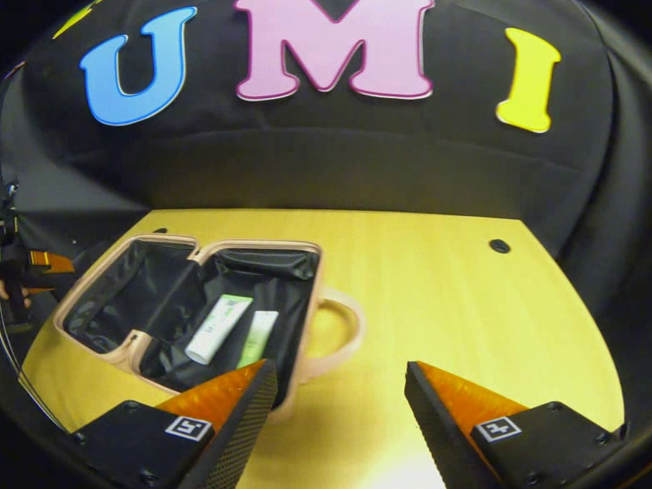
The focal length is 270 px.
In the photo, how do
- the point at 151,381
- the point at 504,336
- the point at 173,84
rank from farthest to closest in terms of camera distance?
the point at 173,84 > the point at 504,336 > the point at 151,381

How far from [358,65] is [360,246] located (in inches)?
16.07

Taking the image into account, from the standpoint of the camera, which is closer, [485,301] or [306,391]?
[306,391]

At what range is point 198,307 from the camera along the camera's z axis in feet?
1.293

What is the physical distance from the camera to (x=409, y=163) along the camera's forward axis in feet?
1.695

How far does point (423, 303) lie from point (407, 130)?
36.9 centimetres

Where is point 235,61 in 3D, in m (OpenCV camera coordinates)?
(-0.170, -0.383, 0.355)

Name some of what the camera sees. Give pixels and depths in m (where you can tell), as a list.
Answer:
- handle (352,320)
- yellow table (433,295): 0.422 m
- pink suitcase (169,238): 0.476 m
- white tube (218,329): 0.340 m
- pale green tube (257,338): 0.342 m

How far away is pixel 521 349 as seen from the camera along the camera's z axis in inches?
11.77

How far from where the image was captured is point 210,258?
0.446m

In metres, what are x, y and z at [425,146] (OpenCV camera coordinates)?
(0.202, -0.230, 0.483)

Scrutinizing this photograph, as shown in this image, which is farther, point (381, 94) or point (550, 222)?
point (550, 222)

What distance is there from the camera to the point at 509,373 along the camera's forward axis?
0.269 metres

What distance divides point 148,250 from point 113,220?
30.4cm

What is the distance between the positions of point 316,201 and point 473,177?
37.5 cm

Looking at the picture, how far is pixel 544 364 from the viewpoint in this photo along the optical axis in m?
0.263

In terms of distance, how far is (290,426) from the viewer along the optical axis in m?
0.244

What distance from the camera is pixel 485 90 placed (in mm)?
372
